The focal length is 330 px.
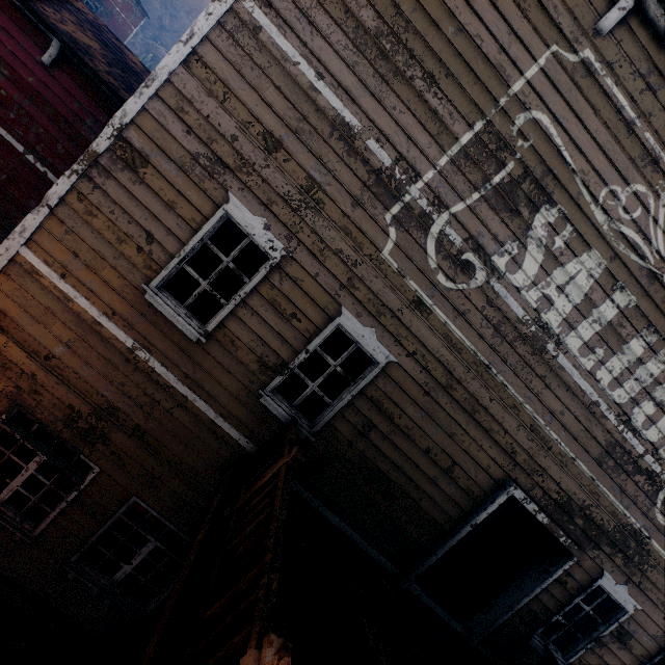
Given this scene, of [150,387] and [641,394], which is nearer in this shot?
[150,387]

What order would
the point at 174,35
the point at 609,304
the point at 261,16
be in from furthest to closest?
1. the point at 174,35
2. the point at 609,304
3. the point at 261,16

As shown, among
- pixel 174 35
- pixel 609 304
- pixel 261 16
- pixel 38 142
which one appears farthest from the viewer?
pixel 174 35

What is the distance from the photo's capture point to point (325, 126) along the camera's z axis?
4.07 meters

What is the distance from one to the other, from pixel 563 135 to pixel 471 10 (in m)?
1.87

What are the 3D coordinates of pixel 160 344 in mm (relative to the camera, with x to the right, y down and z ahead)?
(-2287, 159, 4422)

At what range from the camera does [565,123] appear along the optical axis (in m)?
4.20

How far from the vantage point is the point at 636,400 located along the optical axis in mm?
4887

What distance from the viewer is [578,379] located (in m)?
4.78

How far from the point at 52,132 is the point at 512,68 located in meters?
8.12

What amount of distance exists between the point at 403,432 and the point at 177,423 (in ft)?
10.5

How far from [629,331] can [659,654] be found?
5741 millimetres

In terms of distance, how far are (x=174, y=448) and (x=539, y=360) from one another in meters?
5.32

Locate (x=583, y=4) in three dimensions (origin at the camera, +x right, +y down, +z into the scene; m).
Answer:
(3.00, -3.92, 3.98)

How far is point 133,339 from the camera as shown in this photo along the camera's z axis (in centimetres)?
440

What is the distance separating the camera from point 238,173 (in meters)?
4.11

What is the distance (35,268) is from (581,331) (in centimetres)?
730

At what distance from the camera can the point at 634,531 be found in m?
5.28

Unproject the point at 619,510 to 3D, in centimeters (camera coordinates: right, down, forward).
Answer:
(450, 279, 520)

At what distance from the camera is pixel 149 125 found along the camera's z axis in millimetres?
3982

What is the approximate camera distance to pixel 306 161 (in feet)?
13.5

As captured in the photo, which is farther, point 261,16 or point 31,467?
point 31,467
